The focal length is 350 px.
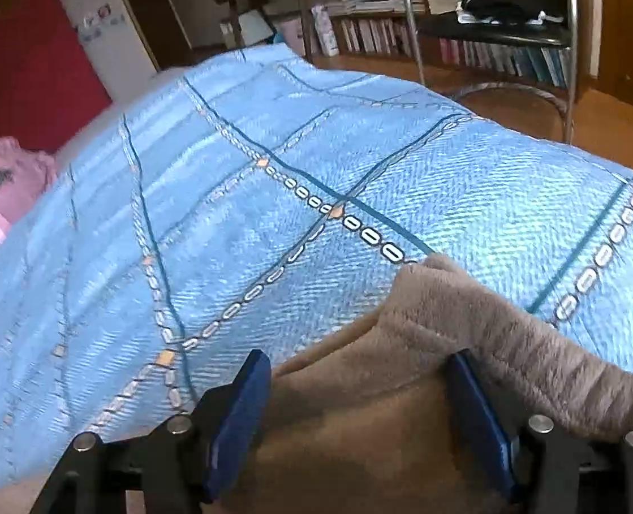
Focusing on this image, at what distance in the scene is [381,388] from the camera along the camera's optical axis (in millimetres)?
105

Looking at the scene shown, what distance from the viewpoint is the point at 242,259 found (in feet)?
0.746

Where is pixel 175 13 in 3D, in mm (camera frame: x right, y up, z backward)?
(-2006, 3230, -3571)

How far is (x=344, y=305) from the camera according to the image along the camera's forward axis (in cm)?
16.3

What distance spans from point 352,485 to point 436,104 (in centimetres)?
28.3

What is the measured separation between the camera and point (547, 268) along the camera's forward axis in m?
0.129

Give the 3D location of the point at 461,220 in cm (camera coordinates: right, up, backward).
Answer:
(7.2, 1.8, -16.2)

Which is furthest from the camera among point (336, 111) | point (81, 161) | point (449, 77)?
point (449, 77)

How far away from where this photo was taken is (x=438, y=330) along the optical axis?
0.341ft

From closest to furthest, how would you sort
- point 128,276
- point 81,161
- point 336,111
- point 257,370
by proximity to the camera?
point 257,370, point 128,276, point 336,111, point 81,161

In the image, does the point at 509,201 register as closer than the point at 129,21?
Yes

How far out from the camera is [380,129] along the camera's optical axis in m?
0.260

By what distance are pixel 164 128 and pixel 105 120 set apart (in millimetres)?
1975

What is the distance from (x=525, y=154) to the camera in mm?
173

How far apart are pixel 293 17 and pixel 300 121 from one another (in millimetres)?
2789

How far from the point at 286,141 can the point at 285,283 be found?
173mm

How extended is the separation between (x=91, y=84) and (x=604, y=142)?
12.513 feet

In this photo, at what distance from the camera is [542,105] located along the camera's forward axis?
1.225 m

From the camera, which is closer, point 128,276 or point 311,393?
point 311,393

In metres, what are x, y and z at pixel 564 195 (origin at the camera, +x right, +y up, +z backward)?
(0.126, 0.033, -0.145)

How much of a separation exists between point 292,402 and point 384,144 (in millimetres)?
191

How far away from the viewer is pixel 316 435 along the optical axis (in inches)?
4.13

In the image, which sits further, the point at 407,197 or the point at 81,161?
the point at 81,161
